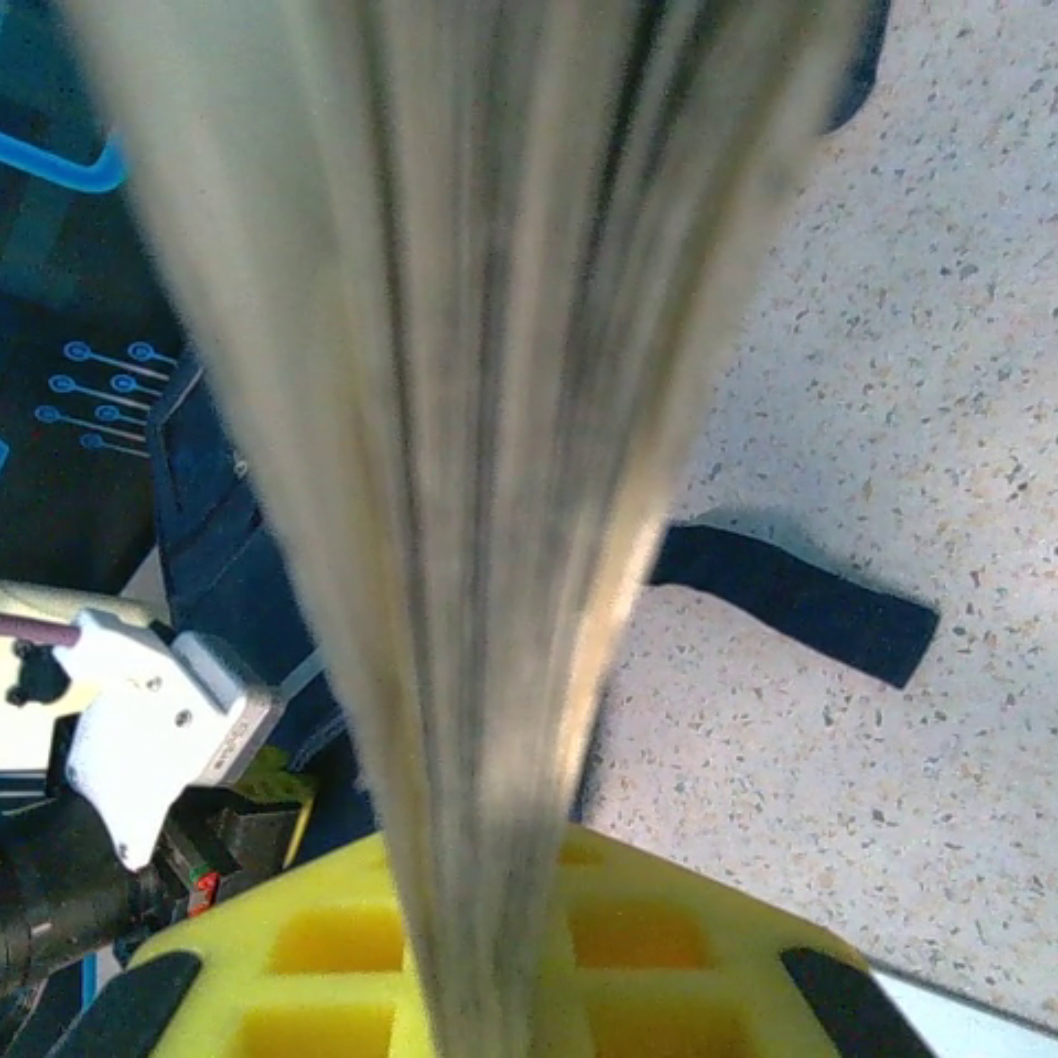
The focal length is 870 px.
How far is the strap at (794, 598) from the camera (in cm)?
27.8
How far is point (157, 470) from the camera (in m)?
0.575
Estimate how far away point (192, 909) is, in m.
0.300
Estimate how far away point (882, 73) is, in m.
0.289
